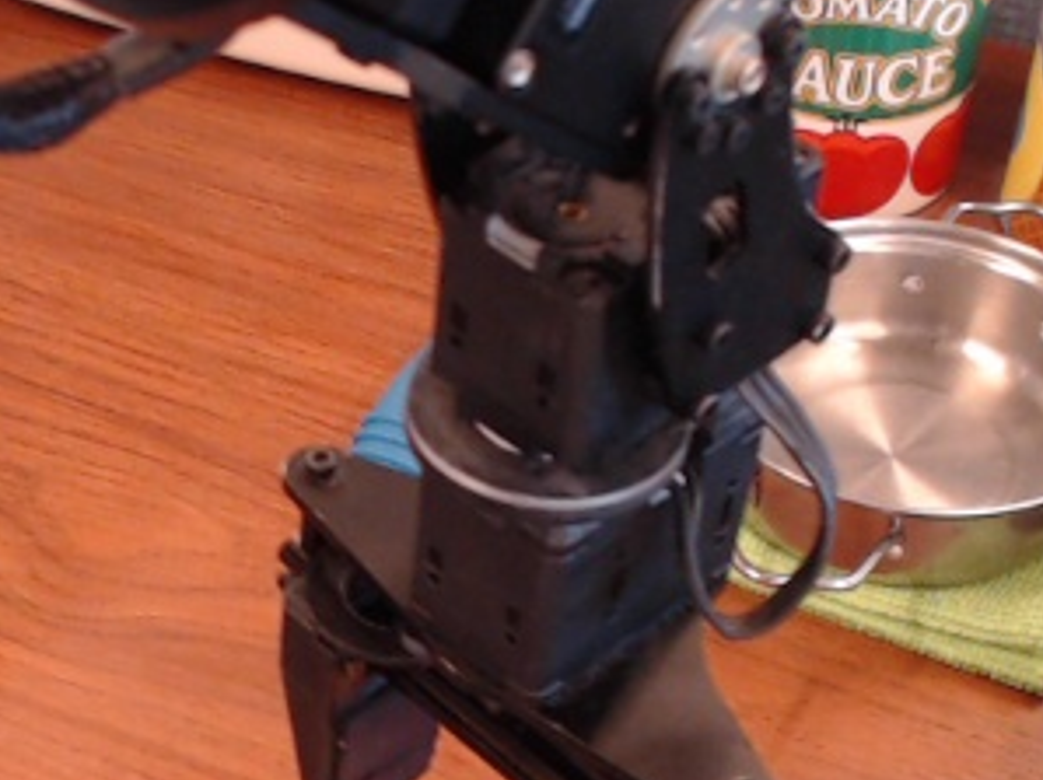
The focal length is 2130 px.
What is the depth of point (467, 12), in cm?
21.7
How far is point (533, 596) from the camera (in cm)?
30.0
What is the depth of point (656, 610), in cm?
32.5
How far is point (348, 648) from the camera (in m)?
0.349
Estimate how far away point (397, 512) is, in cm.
34.4
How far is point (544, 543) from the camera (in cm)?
29.2
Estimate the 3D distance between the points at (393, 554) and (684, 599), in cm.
4.6
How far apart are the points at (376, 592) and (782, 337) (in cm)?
9.3
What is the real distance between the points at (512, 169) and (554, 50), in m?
0.059
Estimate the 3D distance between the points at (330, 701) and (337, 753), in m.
0.015
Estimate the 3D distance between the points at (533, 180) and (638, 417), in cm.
3.5
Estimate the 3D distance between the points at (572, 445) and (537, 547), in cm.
2.0
